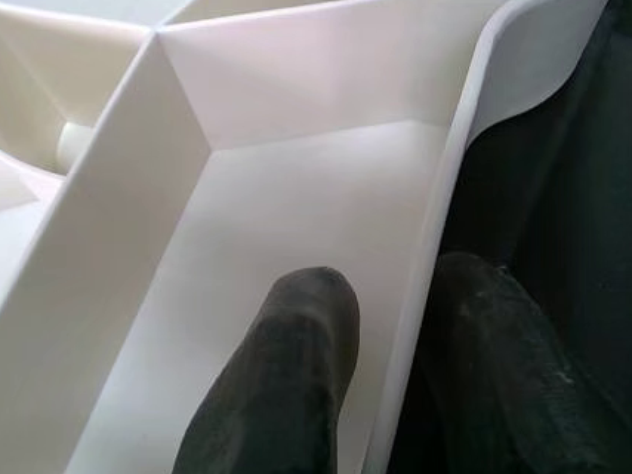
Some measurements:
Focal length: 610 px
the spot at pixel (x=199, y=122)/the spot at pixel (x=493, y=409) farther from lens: spot at pixel (x=199, y=122)
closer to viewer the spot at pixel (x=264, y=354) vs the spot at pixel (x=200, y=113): spot at pixel (x=264, y=354)
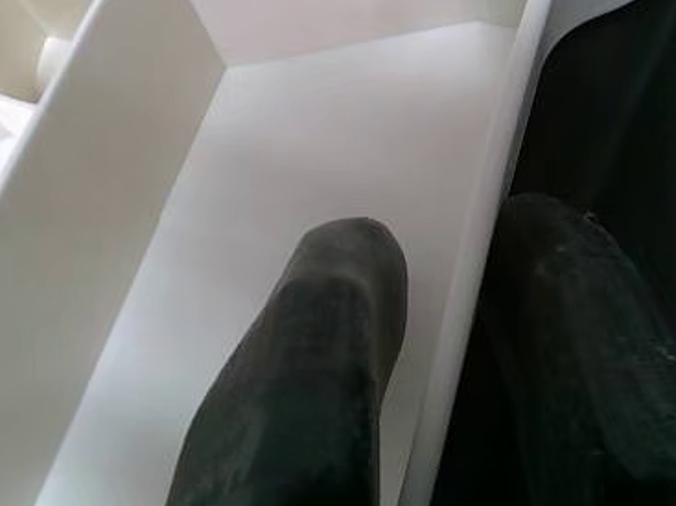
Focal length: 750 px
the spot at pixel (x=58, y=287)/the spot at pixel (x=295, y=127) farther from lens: spot at pixel (x=295, y=127)
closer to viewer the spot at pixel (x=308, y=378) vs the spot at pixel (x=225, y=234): spot at pixel (x=308, y=378)
